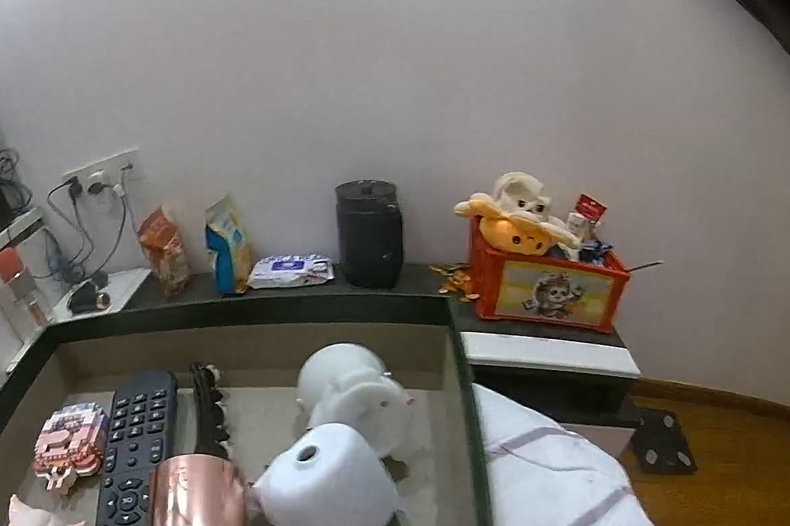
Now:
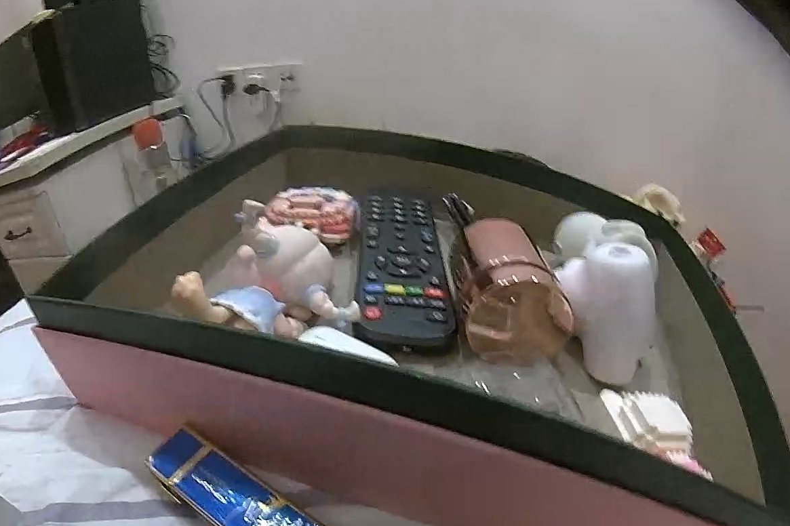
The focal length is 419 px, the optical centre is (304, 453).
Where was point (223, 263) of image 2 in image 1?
hidden
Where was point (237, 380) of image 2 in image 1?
out of view
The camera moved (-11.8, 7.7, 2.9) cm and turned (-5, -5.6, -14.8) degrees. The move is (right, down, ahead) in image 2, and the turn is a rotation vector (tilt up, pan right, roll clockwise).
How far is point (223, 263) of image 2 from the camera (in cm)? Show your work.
Same point in image 1: hidden, so can't triangulate
Depth ≈ 21.2 cm
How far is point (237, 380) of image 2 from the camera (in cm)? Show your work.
Same point in image 1: out of view, so can't triangulate
Depth ≈ 10.7 cm
